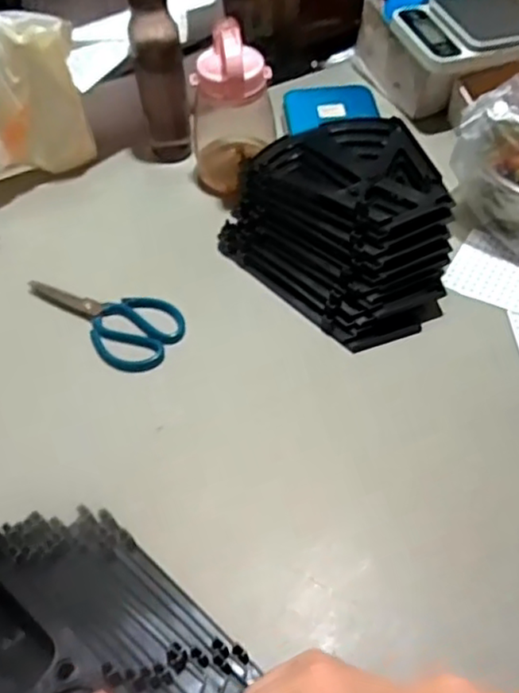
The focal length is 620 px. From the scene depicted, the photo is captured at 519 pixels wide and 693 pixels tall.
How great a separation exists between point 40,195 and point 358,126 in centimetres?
46.2

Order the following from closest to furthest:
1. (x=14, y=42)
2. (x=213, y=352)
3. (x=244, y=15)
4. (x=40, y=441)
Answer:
(x=40, y=441) < (x=213, y=352) < (x=14, y=42) < (x=244, y=15)

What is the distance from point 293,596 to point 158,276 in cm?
46.0

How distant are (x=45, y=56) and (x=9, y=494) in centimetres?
56.5

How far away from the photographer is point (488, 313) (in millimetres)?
802

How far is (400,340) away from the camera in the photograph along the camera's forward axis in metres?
0.782

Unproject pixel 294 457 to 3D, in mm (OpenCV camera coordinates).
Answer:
(39, 127, 682)

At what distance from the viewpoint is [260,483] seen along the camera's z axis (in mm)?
656

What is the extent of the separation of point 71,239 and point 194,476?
1.299 ft

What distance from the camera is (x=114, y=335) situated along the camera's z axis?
0.784m

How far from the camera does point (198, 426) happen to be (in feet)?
2.287

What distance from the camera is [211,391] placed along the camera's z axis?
72.8 cm

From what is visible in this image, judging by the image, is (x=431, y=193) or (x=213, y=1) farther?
(x=213, y=1)

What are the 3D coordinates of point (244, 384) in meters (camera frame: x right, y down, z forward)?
(-0.017, 0.049, 0.731)

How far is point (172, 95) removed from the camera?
97.6 centimetres

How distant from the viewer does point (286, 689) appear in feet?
0.918

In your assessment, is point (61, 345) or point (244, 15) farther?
point (244, 15)

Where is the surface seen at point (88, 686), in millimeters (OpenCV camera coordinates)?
(-133, 263, 443)

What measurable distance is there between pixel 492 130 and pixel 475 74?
0.295m

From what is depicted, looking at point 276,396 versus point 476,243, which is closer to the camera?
point 276,396

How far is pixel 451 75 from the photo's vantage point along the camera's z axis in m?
1.052

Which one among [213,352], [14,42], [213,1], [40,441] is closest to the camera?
[40,441]

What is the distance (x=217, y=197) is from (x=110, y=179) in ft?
0.513
